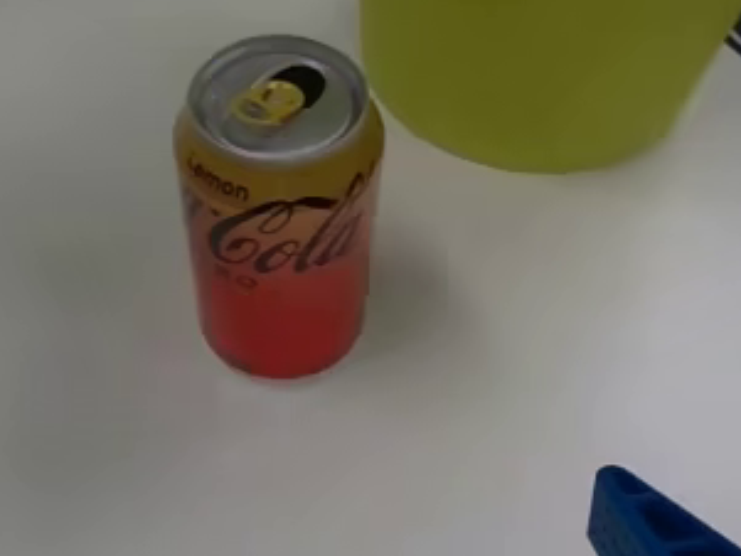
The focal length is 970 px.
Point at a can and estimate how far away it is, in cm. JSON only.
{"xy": [279, 205], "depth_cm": 28.3}
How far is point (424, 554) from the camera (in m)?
0.33
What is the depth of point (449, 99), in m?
0.41
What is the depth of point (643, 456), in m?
0.34
